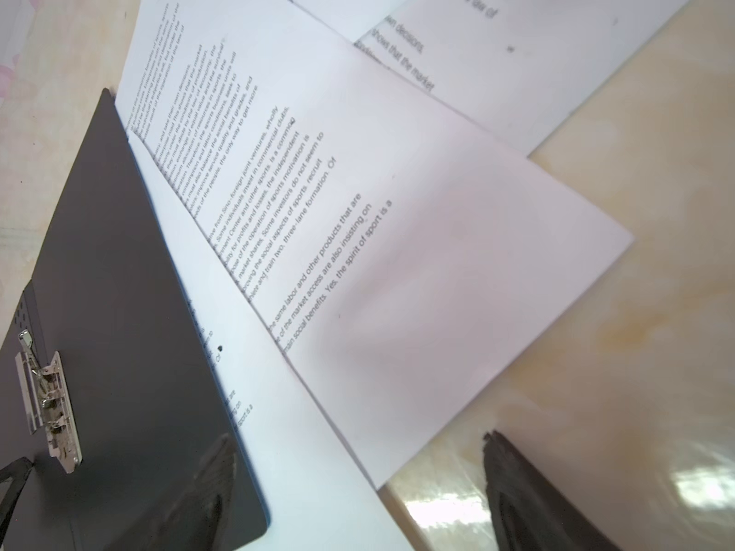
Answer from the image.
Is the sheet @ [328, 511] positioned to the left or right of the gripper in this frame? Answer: left
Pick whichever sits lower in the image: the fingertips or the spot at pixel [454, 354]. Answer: the fingertips
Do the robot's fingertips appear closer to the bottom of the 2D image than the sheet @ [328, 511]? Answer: no
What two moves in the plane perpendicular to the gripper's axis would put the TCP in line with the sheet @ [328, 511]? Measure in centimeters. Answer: 1.1 cm to the left, 5.2 cm down
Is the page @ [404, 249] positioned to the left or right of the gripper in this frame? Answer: right
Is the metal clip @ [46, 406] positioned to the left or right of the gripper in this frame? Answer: left
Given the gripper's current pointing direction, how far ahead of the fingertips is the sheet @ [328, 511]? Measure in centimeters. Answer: 1.2 cm
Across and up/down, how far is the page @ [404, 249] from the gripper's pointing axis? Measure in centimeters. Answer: 1.8 cm to the right, 4.6 cm up
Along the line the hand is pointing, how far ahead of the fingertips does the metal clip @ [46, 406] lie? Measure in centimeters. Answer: 14.0 cm
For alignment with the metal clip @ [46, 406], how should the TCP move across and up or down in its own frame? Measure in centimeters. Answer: 27.9 cm to the left, 13.5 cm down
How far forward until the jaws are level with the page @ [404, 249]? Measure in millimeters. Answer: 42 mm
